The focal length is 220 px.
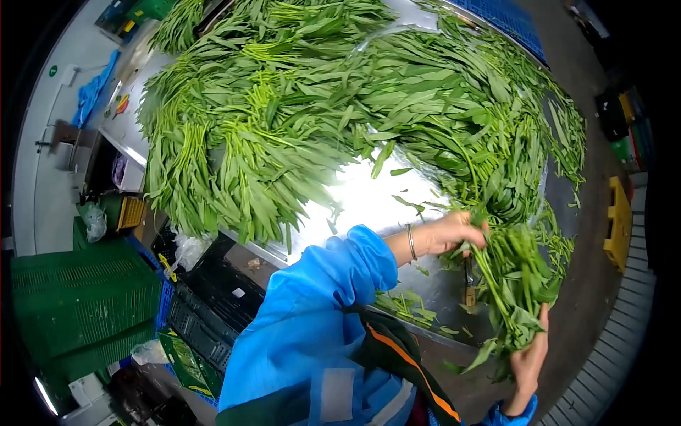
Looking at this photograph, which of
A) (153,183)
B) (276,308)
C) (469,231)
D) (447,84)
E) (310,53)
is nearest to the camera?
(276,308)

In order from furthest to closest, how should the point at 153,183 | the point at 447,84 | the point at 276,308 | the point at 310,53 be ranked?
the point at 153,183, the point at 310,53, the point at 447,84, the point at 276,308

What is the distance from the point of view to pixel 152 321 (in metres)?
1.628

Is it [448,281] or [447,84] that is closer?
[447,84]

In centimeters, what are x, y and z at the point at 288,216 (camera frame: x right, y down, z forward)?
(-9.1, -0.8, 50.6)

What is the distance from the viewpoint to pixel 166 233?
138.5 cm

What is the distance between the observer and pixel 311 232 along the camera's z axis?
521 mm

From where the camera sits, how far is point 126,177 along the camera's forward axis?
4.134 ft

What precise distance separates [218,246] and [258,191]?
905 mm

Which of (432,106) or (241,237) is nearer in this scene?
(432,106)

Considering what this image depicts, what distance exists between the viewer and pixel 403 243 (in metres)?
0.353

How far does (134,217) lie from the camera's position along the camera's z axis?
1.668 m

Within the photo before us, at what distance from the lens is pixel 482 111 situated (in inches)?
11.98

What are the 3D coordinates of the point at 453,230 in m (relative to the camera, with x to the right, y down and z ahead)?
(0.192, 0.017, 0.296)

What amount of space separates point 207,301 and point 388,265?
1026mm

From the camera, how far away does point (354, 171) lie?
49.7cm

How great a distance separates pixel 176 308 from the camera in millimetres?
1010

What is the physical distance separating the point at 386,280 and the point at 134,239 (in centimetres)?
286.9

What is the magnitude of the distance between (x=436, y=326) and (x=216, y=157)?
2.531ft

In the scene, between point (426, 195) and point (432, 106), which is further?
point (426, 195)

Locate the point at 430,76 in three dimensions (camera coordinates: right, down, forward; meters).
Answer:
(0.221, -0.308, 0.357)

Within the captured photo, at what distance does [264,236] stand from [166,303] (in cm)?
181.3

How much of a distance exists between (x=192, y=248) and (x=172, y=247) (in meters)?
0.459
